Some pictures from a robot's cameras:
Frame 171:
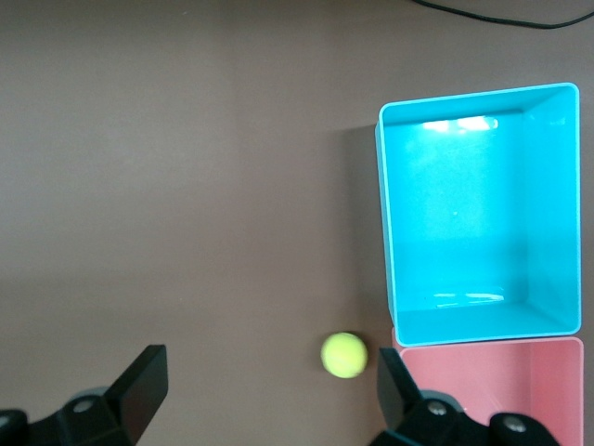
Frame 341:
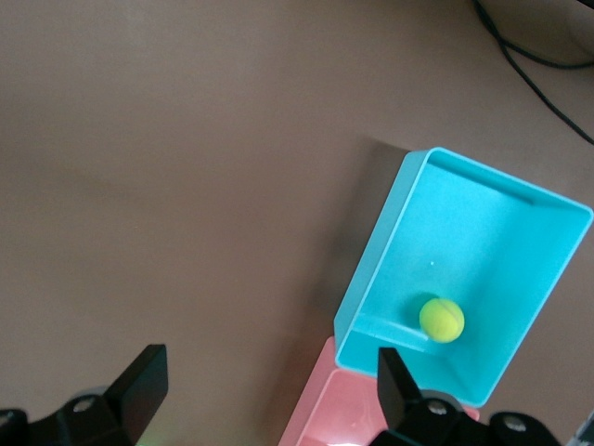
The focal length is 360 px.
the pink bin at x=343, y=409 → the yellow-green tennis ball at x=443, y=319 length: 236 millimetres
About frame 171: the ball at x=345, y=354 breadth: 76 millimetres
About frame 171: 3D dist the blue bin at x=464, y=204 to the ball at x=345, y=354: 291 millimetres
